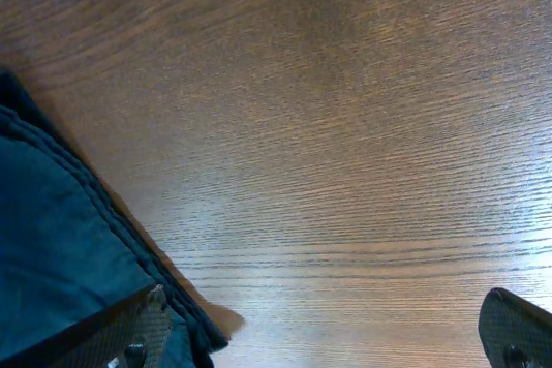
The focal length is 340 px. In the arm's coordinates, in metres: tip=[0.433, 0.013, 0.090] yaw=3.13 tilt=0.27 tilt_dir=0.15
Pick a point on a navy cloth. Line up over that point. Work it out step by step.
Navy cloth: pixel (78, 261)
Spot straight below the gripper: (374, 165)
Offset right in the image: about -0.233 m
Offset up in the image: about -0.108 m
Image right, in the arm's axes = (cos(yaw), sin(yaw)) = (cos(3.13), sin(3.13)) = (-1.000, 0.012)
Image up, in the arm's axes = (-sin(yaw), cos(yaw)) = (-0.012, -1.000)
Move = offset right * image right + offset up * image up = -0.233 * (-1.000, 0.012) + (-0.108) * (-0.012, -1.000) = (0.234, 0.105) m
New position = tip + move = (0.433, 0.013) + (0.234, 0.105) = (0.667, 0.118) m
Length of the move = sqrt(0.234^2 + 0.105^2) = 0.256 m
Lined up before moving (within 0.02 m)? 0.256 >= 0.02, so no
